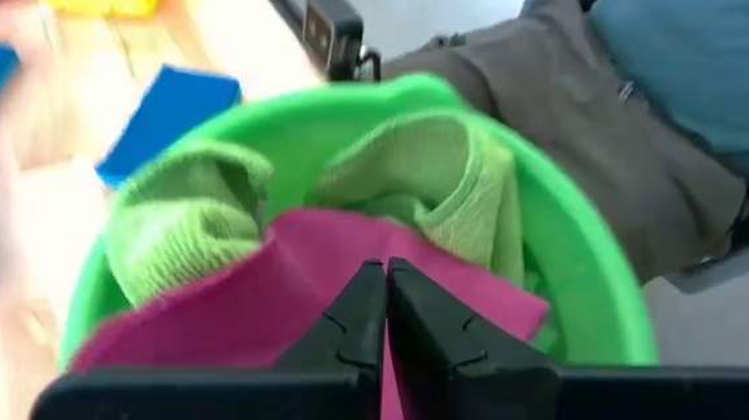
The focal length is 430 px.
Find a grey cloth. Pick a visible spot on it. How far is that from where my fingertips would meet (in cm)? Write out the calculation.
Where the fingertips would meet: at (387, 276), depth ≈ 11.0 cm
Grey cloth: at (533, 71), depth ≈ 60.3 cm
Forward = object depth - fingertip depth = 60.3 - 11.0 = 49.3 cm
Right of the fingertips ≈ 25.3 cm
Down from the fingertips ≈ -20.2 cm
Straight-line distance = sqrt(forward^2 + right^2 + down^2) = sqrt(49.3^2 + 25.3^2 + (-20.2)^2) = 59.0 cm
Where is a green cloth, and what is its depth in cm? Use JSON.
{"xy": [424, 176], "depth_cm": 16.3}
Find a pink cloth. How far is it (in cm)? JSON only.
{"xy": [230, 320], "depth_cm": 11.8}
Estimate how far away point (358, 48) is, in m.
0.318
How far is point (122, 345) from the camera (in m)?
0.104
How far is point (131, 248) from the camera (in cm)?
11.3
